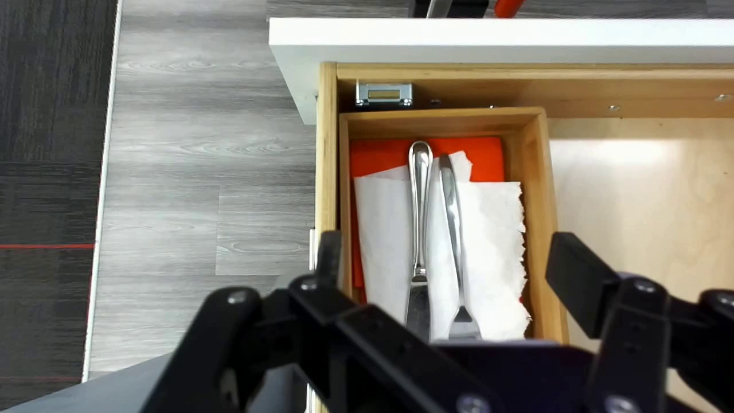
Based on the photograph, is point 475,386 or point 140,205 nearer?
point 475,386

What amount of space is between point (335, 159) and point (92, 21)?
1235 millimetres

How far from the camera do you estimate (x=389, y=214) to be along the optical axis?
33.7 cm

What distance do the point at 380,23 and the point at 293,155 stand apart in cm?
84.1

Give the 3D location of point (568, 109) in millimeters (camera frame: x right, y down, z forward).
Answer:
(169, -83, 357)

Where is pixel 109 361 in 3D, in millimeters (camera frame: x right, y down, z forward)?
(-634, 375, 1026)

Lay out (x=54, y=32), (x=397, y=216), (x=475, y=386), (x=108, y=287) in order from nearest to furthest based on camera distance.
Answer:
1. (x=475, y=386)
2. (x=397, y=216)
3. (x=108, y=287)
4. (x=54, y=32)

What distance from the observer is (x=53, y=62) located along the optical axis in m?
1.14

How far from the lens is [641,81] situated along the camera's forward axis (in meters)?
0.31

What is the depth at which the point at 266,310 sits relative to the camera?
114 millimetres

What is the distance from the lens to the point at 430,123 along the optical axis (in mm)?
328

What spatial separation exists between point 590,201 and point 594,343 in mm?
119

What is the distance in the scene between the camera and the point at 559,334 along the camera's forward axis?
29.2 centimetres

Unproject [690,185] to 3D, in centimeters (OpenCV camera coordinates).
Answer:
(28.3, -1.9, 37.1)

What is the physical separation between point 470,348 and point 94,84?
4.372 ft

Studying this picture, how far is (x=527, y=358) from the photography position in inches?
3.60

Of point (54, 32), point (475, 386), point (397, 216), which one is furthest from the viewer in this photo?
point (54, 32)

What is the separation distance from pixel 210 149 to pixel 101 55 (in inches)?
16.14

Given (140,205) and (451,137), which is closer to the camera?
(451,137)

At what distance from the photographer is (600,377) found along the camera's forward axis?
0.07 m

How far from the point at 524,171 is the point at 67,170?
1181 mm

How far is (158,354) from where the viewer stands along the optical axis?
3.375 ft

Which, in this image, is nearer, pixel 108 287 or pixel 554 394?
pixel 554 394
